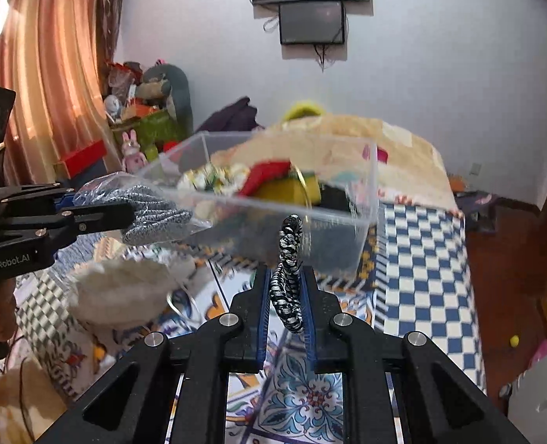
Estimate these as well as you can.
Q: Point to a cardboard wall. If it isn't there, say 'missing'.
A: missing
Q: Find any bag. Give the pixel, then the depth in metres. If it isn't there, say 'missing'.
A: (152,210), 0.158 metres
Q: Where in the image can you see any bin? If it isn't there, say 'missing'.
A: (371,198)
